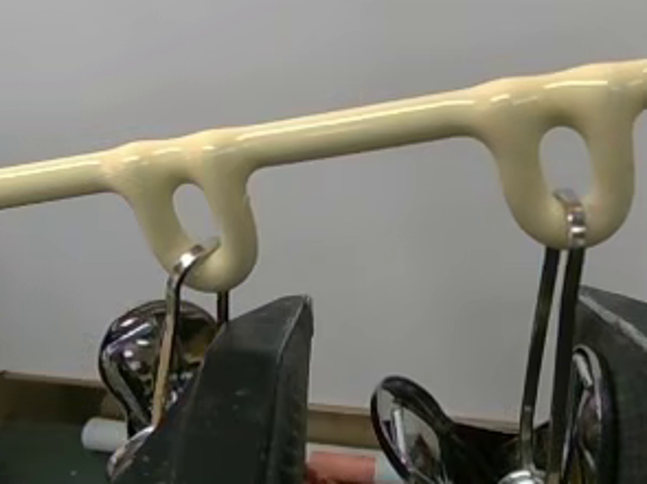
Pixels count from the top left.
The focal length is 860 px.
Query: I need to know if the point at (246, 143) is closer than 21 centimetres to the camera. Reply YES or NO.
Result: YES
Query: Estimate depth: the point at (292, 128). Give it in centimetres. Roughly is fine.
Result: 10 centimetres
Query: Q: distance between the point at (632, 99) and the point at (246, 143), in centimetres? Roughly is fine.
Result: 4 centimetres
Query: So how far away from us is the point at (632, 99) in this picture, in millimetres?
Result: 83 millimetres
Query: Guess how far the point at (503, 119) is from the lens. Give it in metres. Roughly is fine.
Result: 0.09 metres
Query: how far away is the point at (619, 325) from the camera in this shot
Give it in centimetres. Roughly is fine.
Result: 9 centimetres
